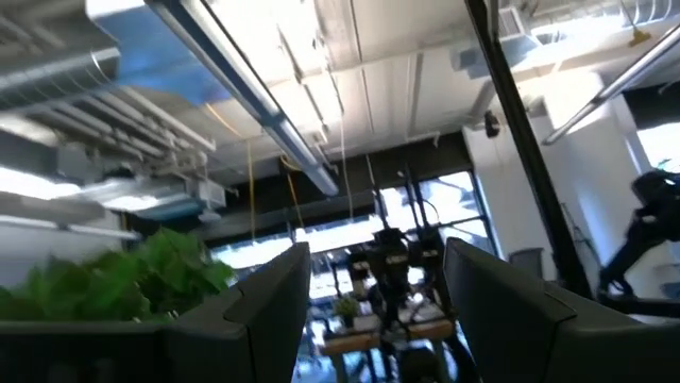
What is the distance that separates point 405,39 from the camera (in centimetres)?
335.2

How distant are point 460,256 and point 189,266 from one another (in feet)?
1.121

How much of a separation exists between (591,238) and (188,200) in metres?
5.291

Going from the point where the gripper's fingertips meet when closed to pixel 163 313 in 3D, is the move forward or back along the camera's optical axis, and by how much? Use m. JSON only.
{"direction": "forward", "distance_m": 0.239}

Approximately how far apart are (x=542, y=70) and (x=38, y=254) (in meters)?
6.226

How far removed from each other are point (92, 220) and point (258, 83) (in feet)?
11.138

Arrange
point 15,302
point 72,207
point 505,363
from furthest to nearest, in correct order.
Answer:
point 72,207 > point 15,302 > point 505,363

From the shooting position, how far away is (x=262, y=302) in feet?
0.216

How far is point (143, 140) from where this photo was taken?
3.601 metres

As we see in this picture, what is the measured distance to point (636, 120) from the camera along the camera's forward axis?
4570mm

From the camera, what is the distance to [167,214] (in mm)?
4947

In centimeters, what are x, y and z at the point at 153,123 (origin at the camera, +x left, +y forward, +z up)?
(192.1, 345.6, 71.6)

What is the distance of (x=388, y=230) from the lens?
752mm

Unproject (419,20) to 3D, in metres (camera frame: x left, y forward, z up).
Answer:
(-0.699, 3.161, 1.606)

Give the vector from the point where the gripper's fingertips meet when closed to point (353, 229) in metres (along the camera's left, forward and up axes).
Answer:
(-0.138, 5.126, -0.503)

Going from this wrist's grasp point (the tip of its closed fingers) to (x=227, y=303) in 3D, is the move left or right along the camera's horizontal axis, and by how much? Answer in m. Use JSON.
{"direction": "left", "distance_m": 0.032}

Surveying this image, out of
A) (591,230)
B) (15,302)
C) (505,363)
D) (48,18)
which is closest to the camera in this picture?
(505,363)

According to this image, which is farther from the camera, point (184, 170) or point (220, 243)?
point (220, 243)

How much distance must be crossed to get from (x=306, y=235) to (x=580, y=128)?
4064 mm

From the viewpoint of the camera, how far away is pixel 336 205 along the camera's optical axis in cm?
531.6

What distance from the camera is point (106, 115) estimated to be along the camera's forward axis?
3109 millimetres

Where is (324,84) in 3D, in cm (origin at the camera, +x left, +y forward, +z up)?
(20.0, 364.4, 116.6)

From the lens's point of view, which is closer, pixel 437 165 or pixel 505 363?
pixel 505 363

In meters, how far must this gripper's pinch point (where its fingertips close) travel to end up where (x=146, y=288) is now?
0.335

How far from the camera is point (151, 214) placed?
15.911 feet

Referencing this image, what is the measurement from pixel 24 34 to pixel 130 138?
1.358m

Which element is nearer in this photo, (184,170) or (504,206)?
(184,170)
